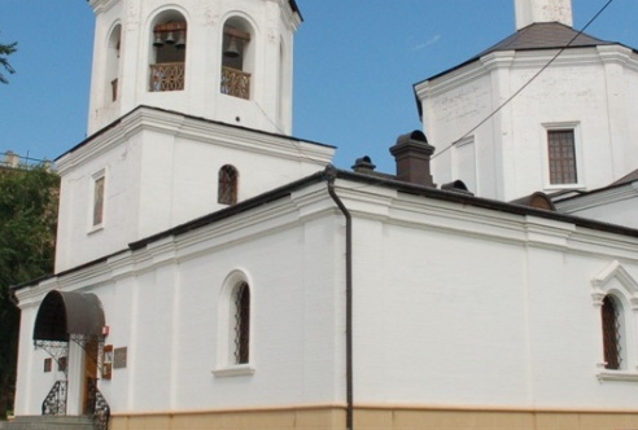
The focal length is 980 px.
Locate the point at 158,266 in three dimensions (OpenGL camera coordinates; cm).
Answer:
(-301, -95, -1859)

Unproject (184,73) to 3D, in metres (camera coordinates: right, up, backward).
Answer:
(-2.81, 2.97, -20.41)

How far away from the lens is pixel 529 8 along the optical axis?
89.8ft

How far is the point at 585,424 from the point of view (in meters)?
16.8

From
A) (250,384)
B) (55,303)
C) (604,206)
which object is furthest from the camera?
(604,206)

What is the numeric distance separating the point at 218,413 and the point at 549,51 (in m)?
13.7

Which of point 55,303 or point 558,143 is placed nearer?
point 55,303

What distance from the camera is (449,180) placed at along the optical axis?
26.2m

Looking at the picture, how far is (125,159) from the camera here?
66.2 feet

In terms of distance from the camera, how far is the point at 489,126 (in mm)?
25320

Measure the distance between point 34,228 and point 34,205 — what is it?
1792 mm

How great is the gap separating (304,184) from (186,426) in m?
5.15

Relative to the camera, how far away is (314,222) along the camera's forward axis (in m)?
14.8

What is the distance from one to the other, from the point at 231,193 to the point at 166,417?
16.8 feet

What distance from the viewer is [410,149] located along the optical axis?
1809 cm

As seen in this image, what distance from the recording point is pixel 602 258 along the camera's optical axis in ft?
59.3

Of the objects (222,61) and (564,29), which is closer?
(222,61)

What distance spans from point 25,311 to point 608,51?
16198 millimetres

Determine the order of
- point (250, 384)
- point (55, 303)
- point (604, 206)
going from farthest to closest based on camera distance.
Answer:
point (604, 206) → point (55, 303) → point (250, 384)

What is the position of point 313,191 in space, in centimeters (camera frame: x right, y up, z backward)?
(-9, 36, -1458)

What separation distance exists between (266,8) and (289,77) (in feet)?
5.70

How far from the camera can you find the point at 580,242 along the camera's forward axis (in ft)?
57.6

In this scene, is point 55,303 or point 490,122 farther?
point 490,122
